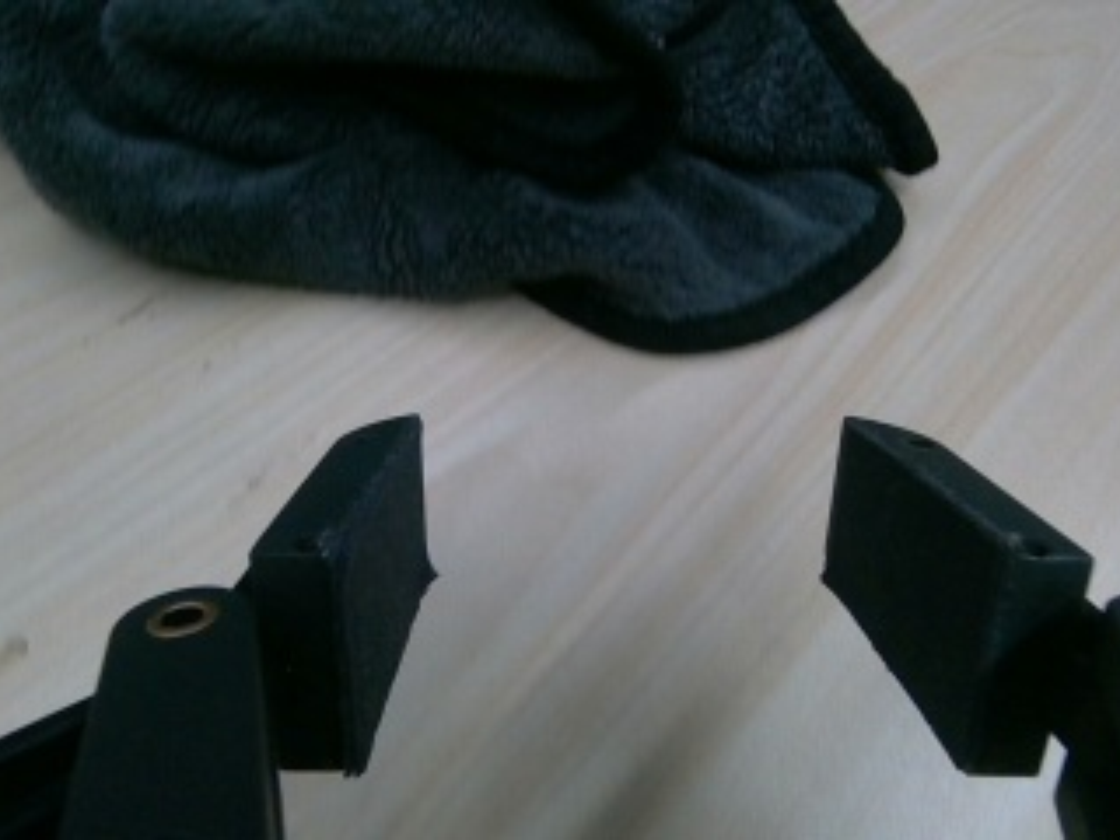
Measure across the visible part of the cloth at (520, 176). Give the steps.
True span ≈ 20.3 cm
Endpoints: (29, 176), (880, 176)
Span in the image = 880 - 29 = 851 px
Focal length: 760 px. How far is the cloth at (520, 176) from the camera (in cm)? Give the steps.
Distance from the camera = focal length × true span / span in the image = 760 × 20.3 / 851 = 18.1 cm
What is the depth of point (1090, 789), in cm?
6.5
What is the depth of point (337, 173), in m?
0.170
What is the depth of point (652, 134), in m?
0.166
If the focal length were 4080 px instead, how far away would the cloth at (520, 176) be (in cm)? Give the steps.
Distance from the camera = focal length × true span / span in the image = 4080 × 20.3 / 851 = 97.3 cm
